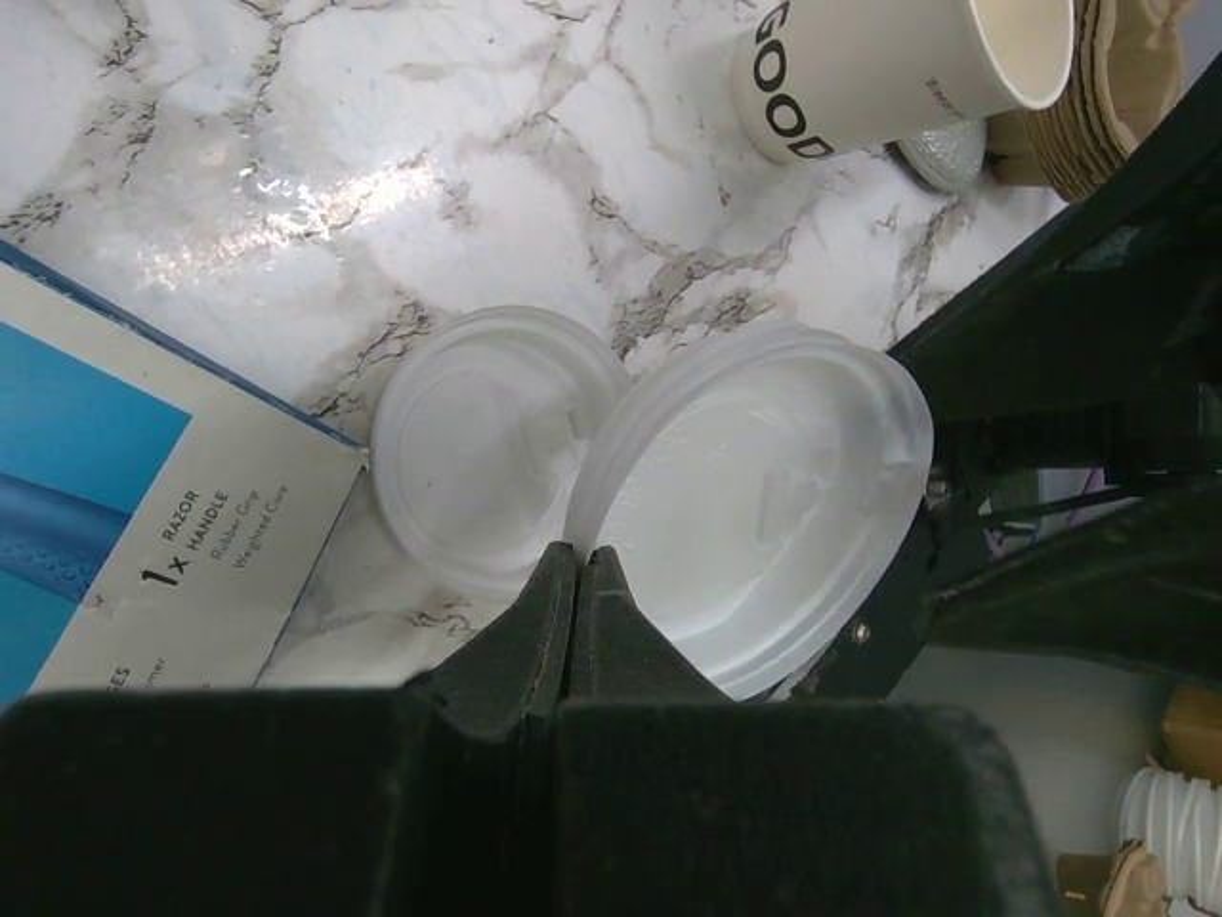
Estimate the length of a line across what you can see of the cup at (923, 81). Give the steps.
Real span ≈ 12.8 cm
Edges: (732, 81), (1066, 81)
Span in the image = 1066 - 732 = 334 px
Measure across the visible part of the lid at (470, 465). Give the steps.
Real span ≈ 8.7 cm
Edges: (424, 565), (545, 309)
Span in the image = √((545 - 424)² + (565 - 309)²) = 283 px
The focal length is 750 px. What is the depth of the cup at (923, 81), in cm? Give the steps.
Depth = focal length × real span / span in the image = 750 × 12.8 / 334 = 28.7 cm
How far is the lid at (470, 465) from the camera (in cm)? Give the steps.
Depth = focal length × real span / span in the image = 750 × 8.7 / 283 = 23.1 cm
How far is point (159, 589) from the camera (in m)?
0.17
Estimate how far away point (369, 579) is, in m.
0.23
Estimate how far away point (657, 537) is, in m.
0.16
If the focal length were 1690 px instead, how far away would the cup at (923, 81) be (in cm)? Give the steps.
Depth = focal length × real span / span in the image = 1690 × 12.8 / 334 = 64.8 cm
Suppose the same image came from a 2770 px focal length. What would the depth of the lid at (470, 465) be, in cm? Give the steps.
Depth = focal length × real span / span in the image = 2770 × 8.7 / 283 = 85.2 cm
